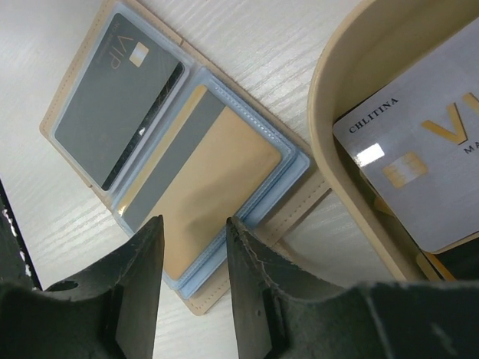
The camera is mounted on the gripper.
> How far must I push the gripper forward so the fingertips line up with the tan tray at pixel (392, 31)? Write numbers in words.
three centimetres
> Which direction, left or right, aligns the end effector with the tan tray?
right
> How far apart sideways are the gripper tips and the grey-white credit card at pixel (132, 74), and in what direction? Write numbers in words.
left: three centimetres
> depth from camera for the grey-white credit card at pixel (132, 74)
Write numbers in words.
eighteen centimetres
